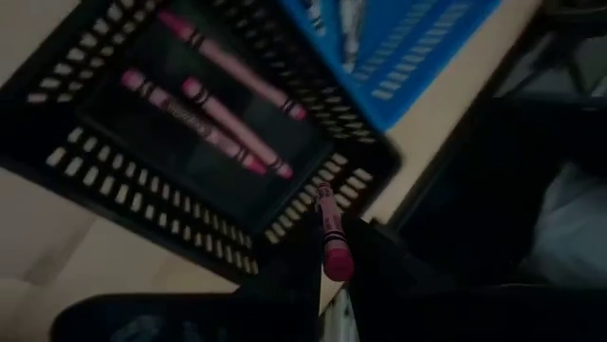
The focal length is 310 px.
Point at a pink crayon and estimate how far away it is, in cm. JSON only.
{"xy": [194, 90], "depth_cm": 16.1}
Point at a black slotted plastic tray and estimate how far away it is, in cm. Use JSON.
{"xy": [93, 145], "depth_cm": 14.1}
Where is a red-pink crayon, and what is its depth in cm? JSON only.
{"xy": [150, 91], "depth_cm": 15.5}
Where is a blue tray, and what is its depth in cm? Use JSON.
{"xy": [415, 29], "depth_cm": 19.0}
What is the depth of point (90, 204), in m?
0.11
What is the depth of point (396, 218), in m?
0.28
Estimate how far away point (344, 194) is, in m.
0.19
